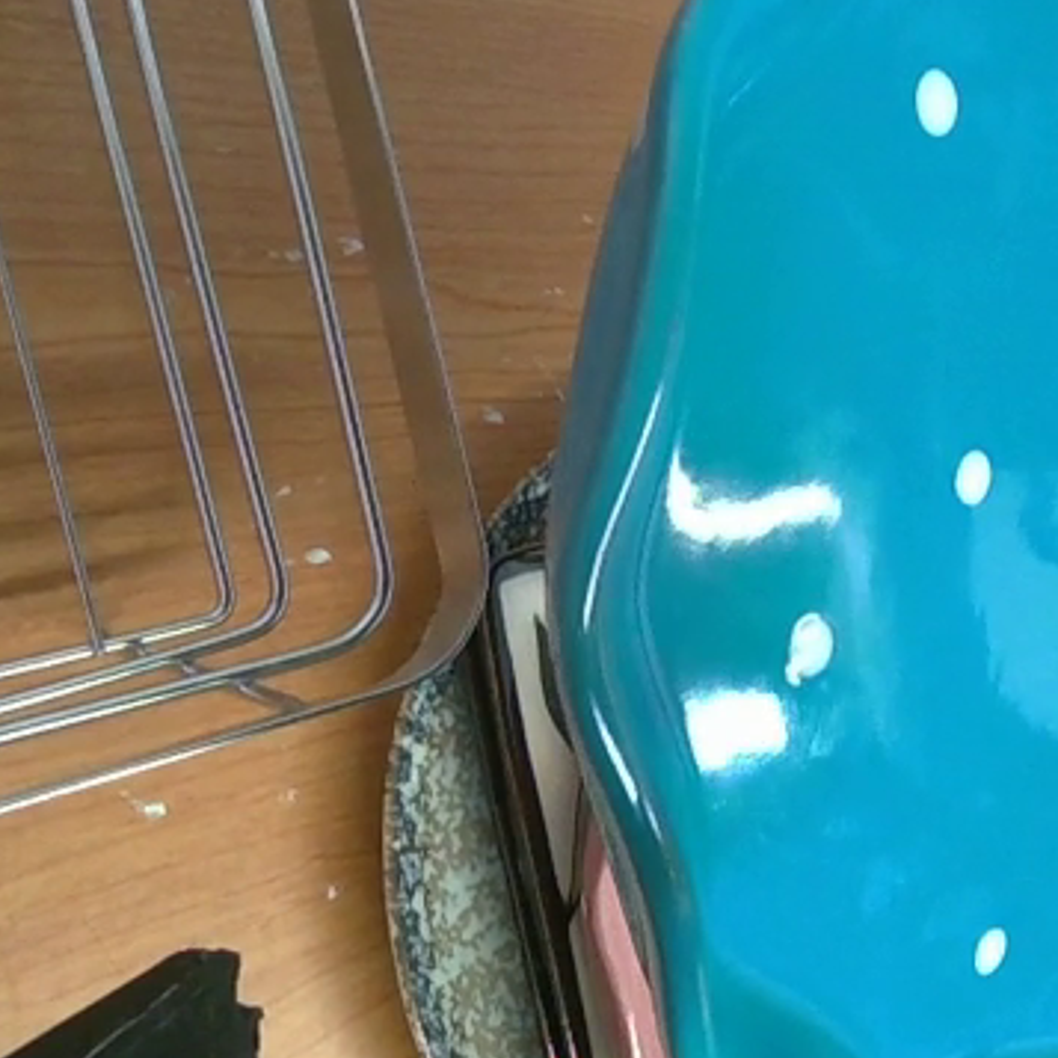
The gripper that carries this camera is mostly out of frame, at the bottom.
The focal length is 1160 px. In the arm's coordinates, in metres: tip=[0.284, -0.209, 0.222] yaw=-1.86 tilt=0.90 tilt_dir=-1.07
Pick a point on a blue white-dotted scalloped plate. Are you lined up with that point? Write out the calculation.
Blue white-dotted scalloped plate: pixel (1009, 508)
Spot straight below the gripper: (69, 878)
Offset right in the picture ≈ 0.063 m
Offset up in the picture ≈ 0.055 m
Picture right, in the arm's axes = (cos(yaw), sin(yaw)) = (cos(-1.86), sin(-1.86)) = (-0.285, -0.958)
Picture up, in the arm's axes = (-sin(yaw), cos(yaw)) = (0.958, -0.285)
Move = offset right × picture right + offset up × picture up = 0.063 × (-0.285, -0.958) + 0.055 × (0.958, -0.285) = (0.035, -0.076) m
New position = tip + move = (0.284, -0.209) + (0.035, -0.076) = (0.319, -0.285) m
Distance to move = √(0.035² + (-0.076)²) = 0.084 m
Lined up (within 0.02 m)? 0.084 ≥ 0.02, so no
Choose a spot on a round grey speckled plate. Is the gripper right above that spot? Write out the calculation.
Round grey speckled plate: pixel (448, 911)
Spot straight below the gripper: (69, 878)
Offset right in the picture ≈ 0.086 m
Offset up in the picture ≈ -0.011 m
Picture right, in the arm's axes = (cos(yaw), sin(yaw)) = (cos(-1.86), sin(-1.86)) = (-0.285, -0.958)
Picture up, in the arm's axes = (-sin(yaw), cos(yaw)) = (0.958, -0.285)
Move = offset right × picture right + offset up × picture up = 0.086 × (-0.285, -0.958) + (-0.011) × (0.958, -0.285) = (-0.035, -0.079) m
New position = tip + move = (0.284, -0.209) + (-0.035, -0.079) = (0.249, -0.288) m
Distance to move = √((-0.035)² + (-0.079)²) = 0.086 m
Lined up (within 0.02 m)? 0.086 ≥ 0.02, so no
